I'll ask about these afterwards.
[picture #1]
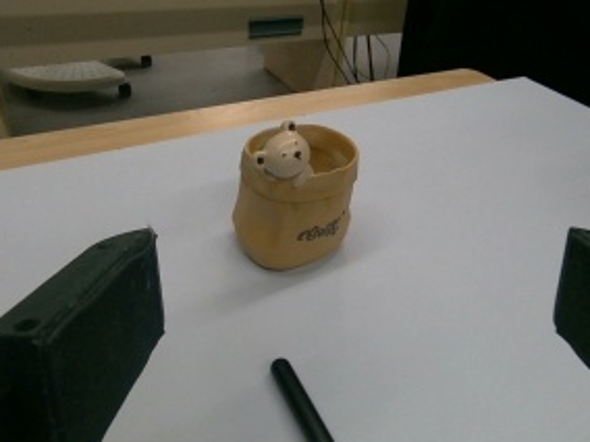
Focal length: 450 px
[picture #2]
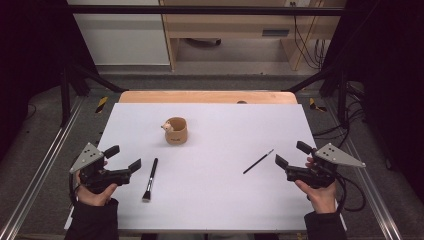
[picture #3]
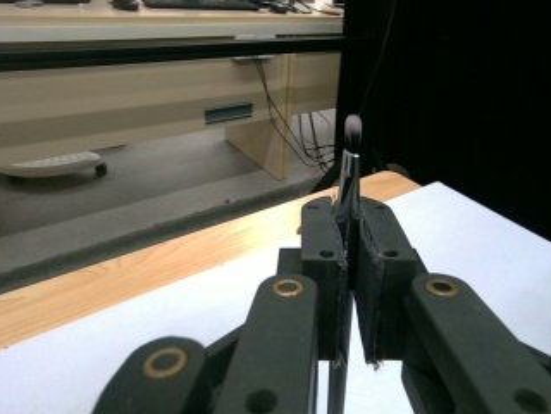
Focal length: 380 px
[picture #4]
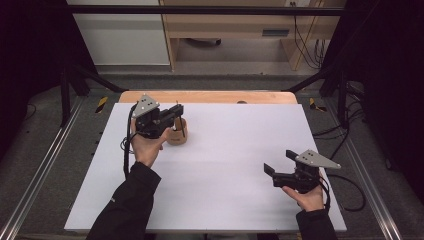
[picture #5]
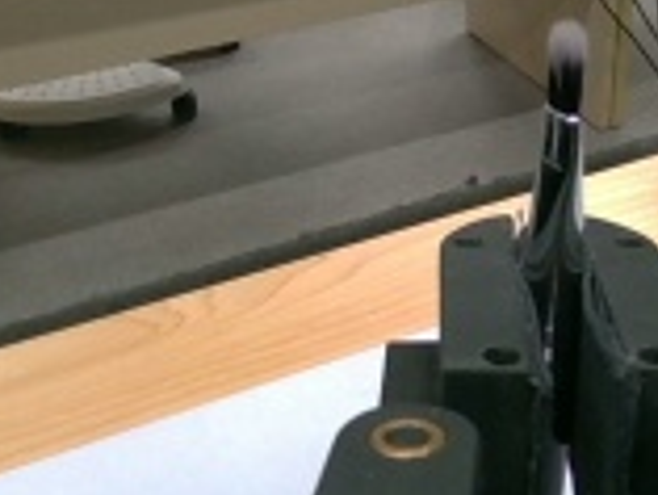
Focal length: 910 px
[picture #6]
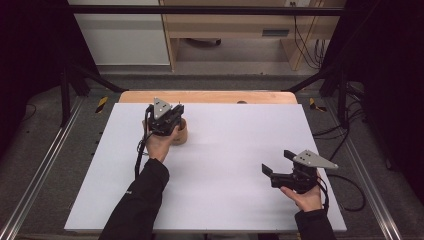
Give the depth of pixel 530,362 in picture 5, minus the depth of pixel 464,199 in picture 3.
-49.0 centimeters

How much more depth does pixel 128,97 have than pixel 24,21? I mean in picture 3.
27.1 centimeters

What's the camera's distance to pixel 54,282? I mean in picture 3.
42.7 centimeters

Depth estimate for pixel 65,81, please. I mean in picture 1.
172.1 centimeters

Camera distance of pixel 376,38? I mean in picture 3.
132.6 centimeters

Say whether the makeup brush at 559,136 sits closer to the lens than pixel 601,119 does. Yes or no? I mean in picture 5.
yes

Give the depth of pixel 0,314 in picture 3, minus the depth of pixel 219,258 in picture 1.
6.3 centimeters

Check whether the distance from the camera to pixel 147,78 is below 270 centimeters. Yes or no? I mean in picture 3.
yes

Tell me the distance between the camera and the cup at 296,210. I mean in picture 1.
28.7 centimeters

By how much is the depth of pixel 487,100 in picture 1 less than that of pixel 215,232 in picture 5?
96.4 centimeters

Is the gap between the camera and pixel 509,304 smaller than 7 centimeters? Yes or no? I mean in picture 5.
no

